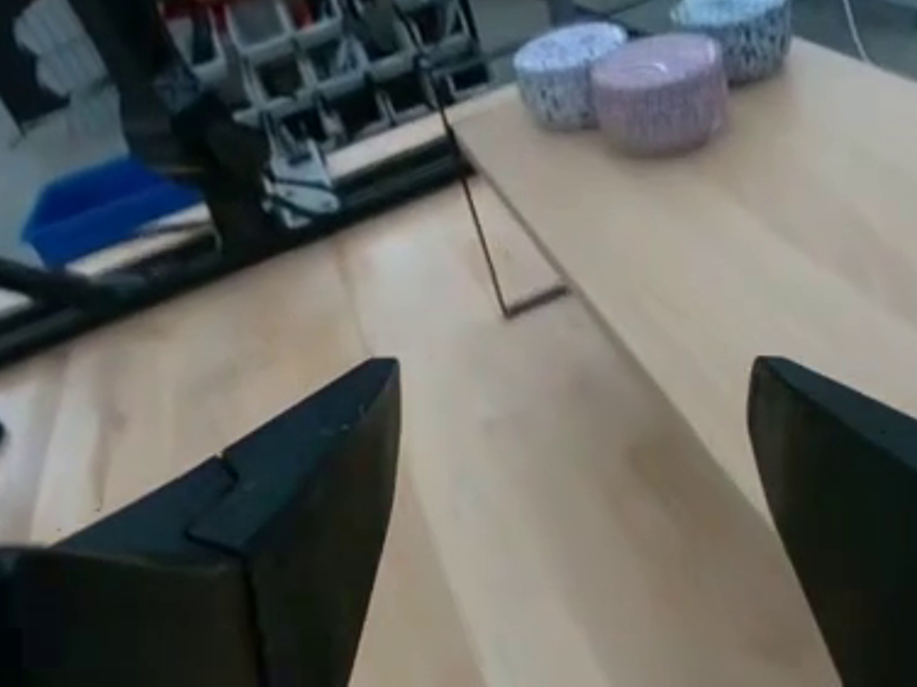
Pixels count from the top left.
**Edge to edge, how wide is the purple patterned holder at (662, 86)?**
5.9 centimeters

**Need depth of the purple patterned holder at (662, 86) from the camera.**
34.7 centimeters

